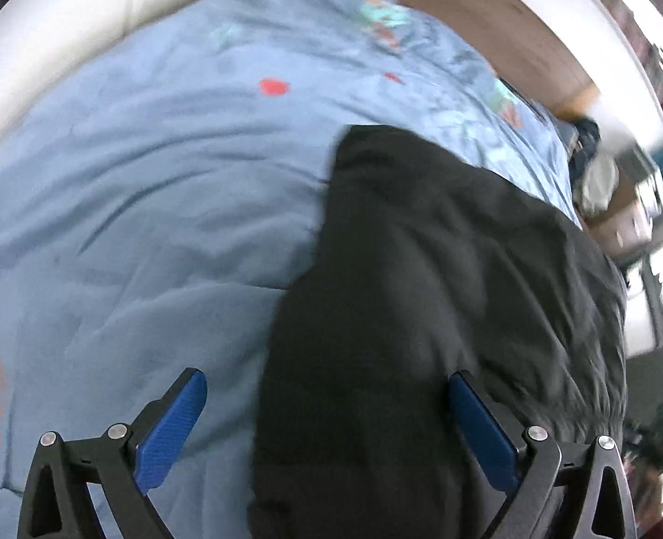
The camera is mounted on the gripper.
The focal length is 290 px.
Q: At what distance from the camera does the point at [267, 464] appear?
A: about 9.4 cm
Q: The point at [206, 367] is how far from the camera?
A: about 16.1 cm
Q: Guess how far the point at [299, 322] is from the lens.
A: about 12.7 cm
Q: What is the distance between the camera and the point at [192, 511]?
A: about 11.5 cm
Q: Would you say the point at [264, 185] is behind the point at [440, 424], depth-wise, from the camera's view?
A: yes
